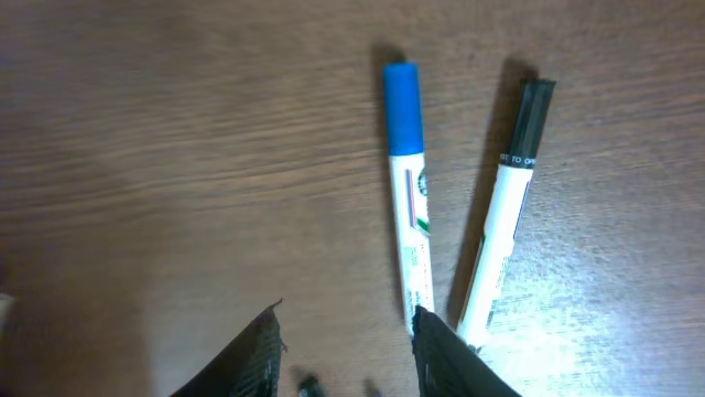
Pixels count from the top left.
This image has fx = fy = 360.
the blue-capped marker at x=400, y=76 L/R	right
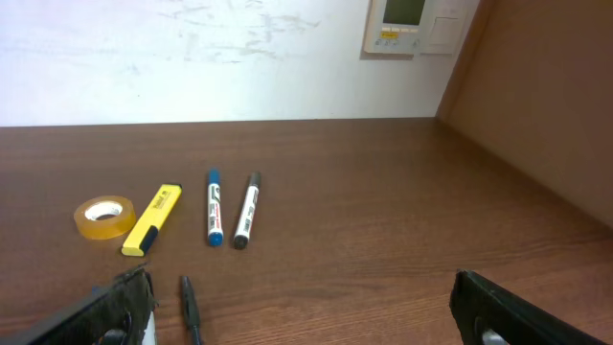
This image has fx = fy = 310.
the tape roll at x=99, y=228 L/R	left
